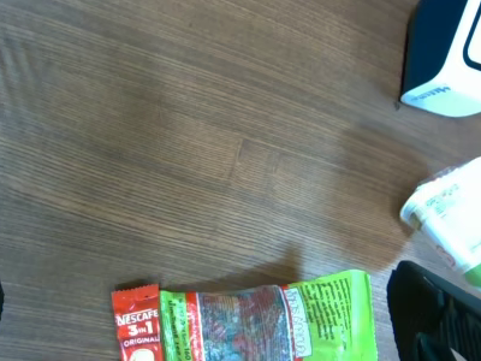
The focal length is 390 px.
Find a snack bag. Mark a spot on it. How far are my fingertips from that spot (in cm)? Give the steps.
Where the fingertips would meet: pixel (194, 283), depth ≈ 9.5 cm
Snack bag: pixel (301, 320), depth ≈ 28.6 cm
Ahead = object depth - fingertip depth = 28.6 - 9.5 = 19.1 cm
Right of the fingertips ≈ 7.7 cm
Down from the fingertips ≈ 9.5 cm
Straight-line distance = √(ahead² + right² + down²) = √(19.1² + 7.7² + 9.5²) = 22.7 cm
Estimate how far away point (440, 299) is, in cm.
7.6
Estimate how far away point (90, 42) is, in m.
0.30
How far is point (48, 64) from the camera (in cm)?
29.1
